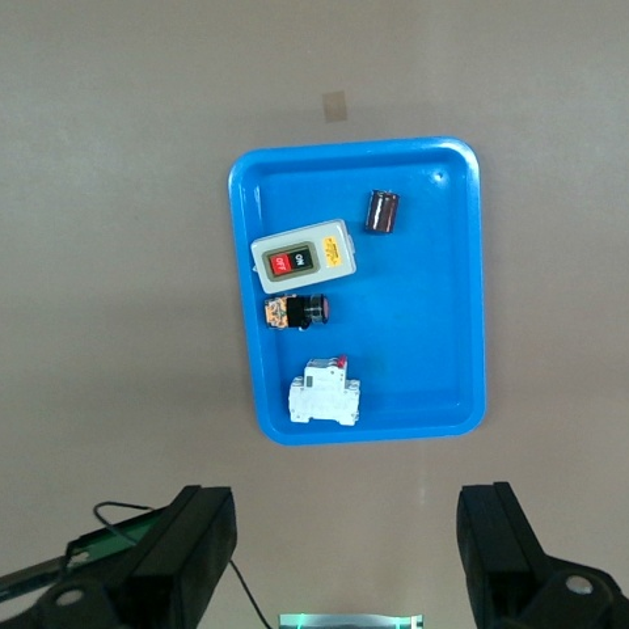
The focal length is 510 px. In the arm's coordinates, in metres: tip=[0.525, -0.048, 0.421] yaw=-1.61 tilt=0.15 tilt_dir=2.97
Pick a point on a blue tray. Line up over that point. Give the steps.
Blue tray: at (408, 328)
Spot straight below the gripper: (376, 288)
Error right in the image ≈ 0.035 m
Error up in the image ≈ -0.047 m
Image right, in the arm's axes = (cos(yaw), sin(yaw)) = (cos(-1.61), sin(-1.61)) = (-0.039, -0.999)
Image up, in the arm's axes = (-sin(yaw), cos(yaw)) = (0.999, -0.039)
Move = error right × image right + error up × image up = 0.035 × (-0.039, -0.999) + (-0.047) × (0.999, -0.039) = (-0.048, -0.033) m
Target = tip + move = (0.525, -0.048) + (-0.048, -0.033) = (0.477, -0.081) m
Length of the move = √((-0.048)² + (-0.033)²) = 0.058 m
Lined up before the move (within 0.02 m)? 0.058 ≥ 0.02, so no
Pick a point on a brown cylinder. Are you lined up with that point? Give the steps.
Brown cylinder: at (384, 202)
Spot straight below the gripper: (376, 288)
Error right in the image ≈ 0.011 m
Error up in the image ≈ 0.096 m
Image right, in the arm's axes = (cos(yaw), sin(yaw)) = (cos(-1.61), sin(-1.61)) = (-0.039, -0.999)
Image up, in the arm's axes = (-sin(yaw), cos(yaw)) = (0.999, -0.039)
Move = error right × image right + error up × image up = 0.011 × (-0.039, -0.999) + 0.096 × (0.999, -0.039) = (0.095, -0.015) m
Target = tip + move = (0.525, -0.048) + (0.095, -0.015) = (0.620, -0.063) m
Length of the move = √(0.095² + (-0.015)²) = 0.096 m
Lined up (within 0.02 m)? 0.096 ≥ 0.02, so no
